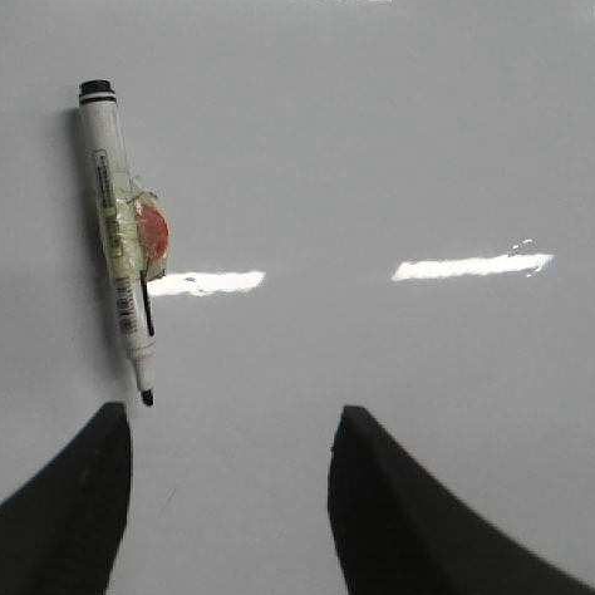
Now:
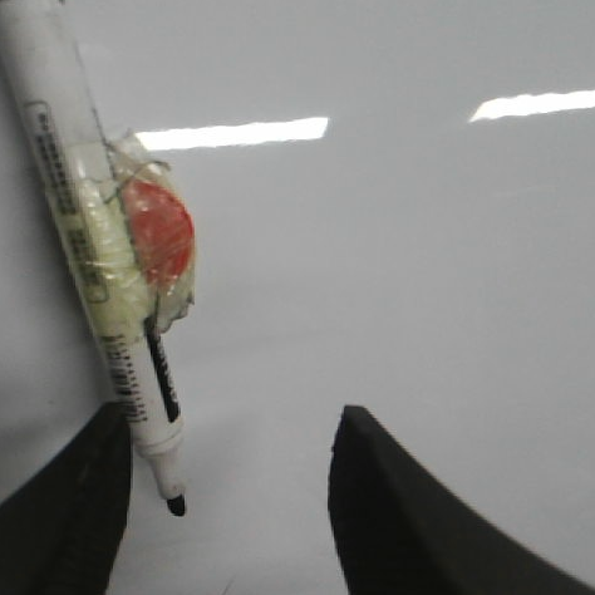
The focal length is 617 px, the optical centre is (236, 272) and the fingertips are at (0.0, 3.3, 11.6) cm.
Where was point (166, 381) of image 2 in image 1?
[148, 311]
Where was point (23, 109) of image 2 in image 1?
[91, 154]
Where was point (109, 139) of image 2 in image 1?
[130, 175]
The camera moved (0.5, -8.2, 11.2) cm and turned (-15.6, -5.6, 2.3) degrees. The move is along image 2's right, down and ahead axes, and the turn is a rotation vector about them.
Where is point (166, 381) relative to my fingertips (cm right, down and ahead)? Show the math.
In image 1: (148, 311)
Lens distortion: small
Corrected for the turn = (148, 311) rotated by (15.6, 5.6, -2.3) degrees = (206, 144)
Shift in y = 144 - 381 = -237 px
Pixels from centre = 144 - 272 = -128 px
Depth = (focal length × move down - pixels from centre × move ahead) / shift = (617 × (-8.2) - (-128) × 11.2) / (-237) = (-5059.4 - (-1433.6)) / (-237) = -3625.8 / (-237) = 15.3 cm
Right of the camera = (x - centre x) × depth / focal length = (166 - 236) × 15.3 / 617 = -1.7 cm
Down from the camera = (y - centre y) × depth / focal length = (381 - 272) × 15.3 / 617 = 2.7 cm
Offset = (right, down, depth) - fingertips = (-1.7, 2.7, 15.3) - (0.0, 3.3, 11.6) = (-1.7, -0.6, 3.7) cm
Between the fingers? no
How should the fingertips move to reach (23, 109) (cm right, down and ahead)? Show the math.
In image 1: (91, 154)
Lens distortion: small
Corrected for the turn = (91, 154) rotated by (15.6, 5.6, -2.3) degrees = (135, -25)
Shift in y = -25 - 109 = -134 px
Pixels from centre = -25 - 272 = -297 px
Depth = (focal length × move down - pixels from centre × move ahead) / shift = (617 × (-8.2) - (-297) × 11.2) / (-134) = (-5059.4 - (-3326.4)) / (-134) = -1733 / (-134) = 12.9 cm
Right of the camera = (x - centre x) × depth / focal length = (23 - 236) × 12.9 / 617 = -4.5 cm
Down from the camera = (y - centre y) × depth / focal length = (109 - 272) × 12.9 / 617 = -3.4 cm
Offset = (right, down, depth) - fingertips = (-4.5, -3.4, 12.9) - (0.0, 3.3, 11.6) = (-4.5, -6.7, 1.3) cm
Between the fingers? no
